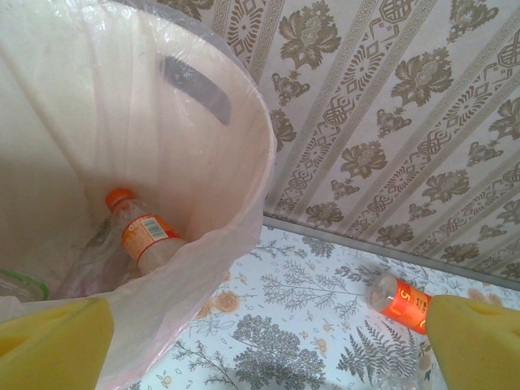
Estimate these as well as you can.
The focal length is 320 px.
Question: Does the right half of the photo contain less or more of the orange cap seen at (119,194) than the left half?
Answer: less

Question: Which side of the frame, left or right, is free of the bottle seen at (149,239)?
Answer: right

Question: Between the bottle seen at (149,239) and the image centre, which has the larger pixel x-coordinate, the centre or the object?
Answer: the centre

